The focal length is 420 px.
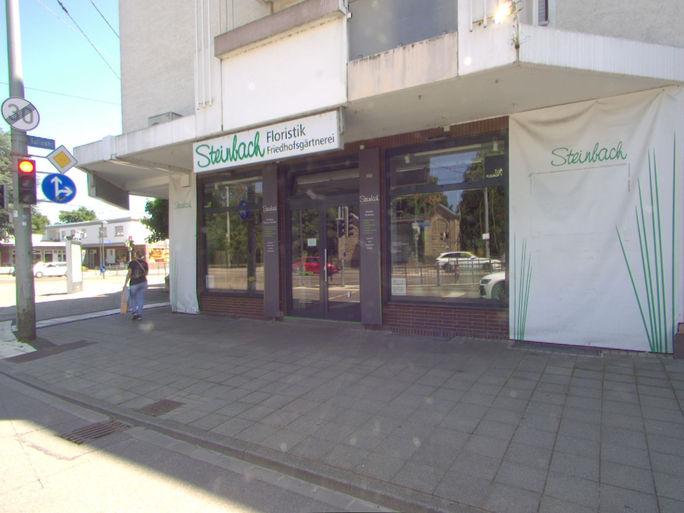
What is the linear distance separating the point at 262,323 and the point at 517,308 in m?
4.91

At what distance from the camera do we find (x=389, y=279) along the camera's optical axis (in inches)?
290

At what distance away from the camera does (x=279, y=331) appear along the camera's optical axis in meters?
7.68

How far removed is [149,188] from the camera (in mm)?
11466

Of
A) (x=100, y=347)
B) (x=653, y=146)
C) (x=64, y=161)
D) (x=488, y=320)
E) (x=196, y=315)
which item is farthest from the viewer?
(x=196, y=315)

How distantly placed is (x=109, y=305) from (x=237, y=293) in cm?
624

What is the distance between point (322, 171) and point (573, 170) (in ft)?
14.7

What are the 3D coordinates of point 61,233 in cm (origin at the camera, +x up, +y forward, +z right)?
(368, 7203, -4694)

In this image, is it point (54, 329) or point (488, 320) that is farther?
point (54, 329)

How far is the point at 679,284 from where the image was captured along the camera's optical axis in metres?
5.11

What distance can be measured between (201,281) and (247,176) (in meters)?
2.69

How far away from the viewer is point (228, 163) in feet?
23.0

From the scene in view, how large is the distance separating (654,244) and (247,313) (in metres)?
7.35

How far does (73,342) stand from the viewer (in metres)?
7.81

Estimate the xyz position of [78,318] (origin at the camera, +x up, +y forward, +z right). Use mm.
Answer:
(-1472, 10575, -6488)

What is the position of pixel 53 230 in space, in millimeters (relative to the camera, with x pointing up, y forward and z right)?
(4220, 71904, -48096)

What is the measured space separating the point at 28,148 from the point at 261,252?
188 inches

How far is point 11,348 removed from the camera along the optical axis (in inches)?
298

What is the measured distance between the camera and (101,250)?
66769 mm

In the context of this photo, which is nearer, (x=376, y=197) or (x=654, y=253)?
(x=654, y=253)

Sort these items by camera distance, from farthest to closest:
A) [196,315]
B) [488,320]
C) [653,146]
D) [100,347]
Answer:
[196,315]
[100,347]
[488,320]
[653,146]

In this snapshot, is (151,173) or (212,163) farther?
(151,173)

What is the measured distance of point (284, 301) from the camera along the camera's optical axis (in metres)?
8.62
